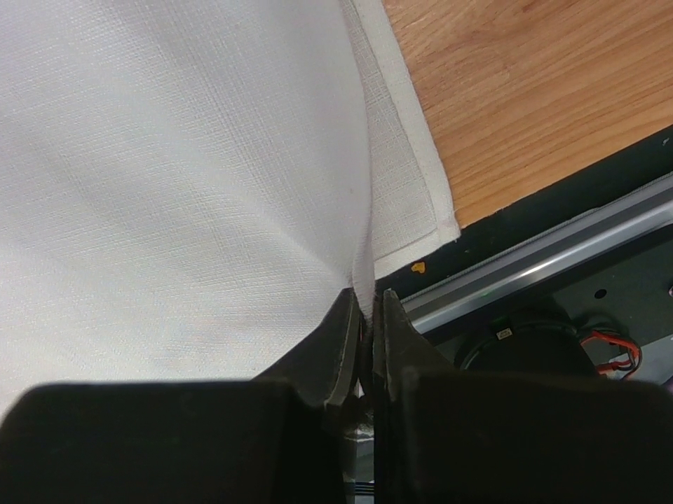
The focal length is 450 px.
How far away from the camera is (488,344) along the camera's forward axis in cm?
21.7

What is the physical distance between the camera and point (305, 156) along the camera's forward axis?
17.8cm

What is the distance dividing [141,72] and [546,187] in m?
0.167

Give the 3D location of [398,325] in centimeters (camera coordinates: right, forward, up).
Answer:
(1.5, 10.8, -1.8)

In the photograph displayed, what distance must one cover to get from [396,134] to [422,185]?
2.5 centimetres

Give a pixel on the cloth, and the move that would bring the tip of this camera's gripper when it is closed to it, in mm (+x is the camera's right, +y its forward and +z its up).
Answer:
[134,158], offset (-85, 25, 52)

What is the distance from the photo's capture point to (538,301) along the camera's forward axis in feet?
0.706

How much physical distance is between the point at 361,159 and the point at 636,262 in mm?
143

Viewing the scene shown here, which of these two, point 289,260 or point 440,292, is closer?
point 289,260

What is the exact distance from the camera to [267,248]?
0.661 feet

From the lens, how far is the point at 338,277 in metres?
0.214

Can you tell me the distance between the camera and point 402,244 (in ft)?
0.672

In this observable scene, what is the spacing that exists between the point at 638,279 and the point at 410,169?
0.132 m

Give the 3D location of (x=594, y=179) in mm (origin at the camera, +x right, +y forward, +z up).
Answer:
(118, 198, 33)

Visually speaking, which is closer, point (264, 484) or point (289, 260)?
point (264, 484)

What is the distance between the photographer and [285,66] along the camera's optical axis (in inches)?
6.19

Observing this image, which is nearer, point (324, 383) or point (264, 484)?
point (264, 484)

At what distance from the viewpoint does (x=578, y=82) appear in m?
0.166
